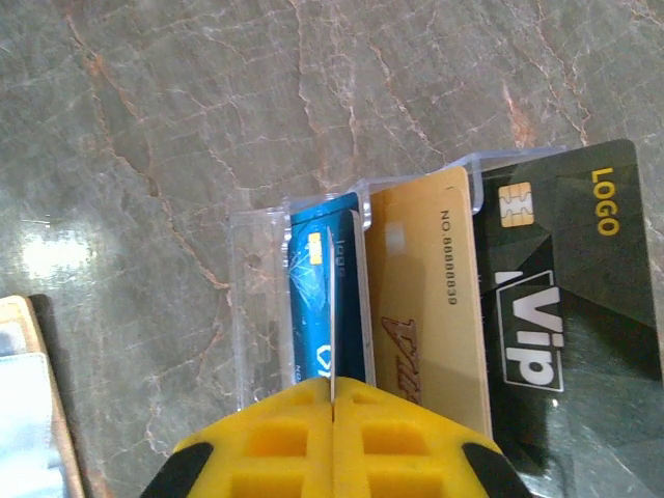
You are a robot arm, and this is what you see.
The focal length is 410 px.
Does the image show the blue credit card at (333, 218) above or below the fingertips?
above
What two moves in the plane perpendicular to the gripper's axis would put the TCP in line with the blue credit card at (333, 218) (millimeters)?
1 left / 23 up
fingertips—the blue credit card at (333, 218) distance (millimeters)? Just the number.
59
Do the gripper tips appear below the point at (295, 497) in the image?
no
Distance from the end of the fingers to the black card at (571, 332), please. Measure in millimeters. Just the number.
58
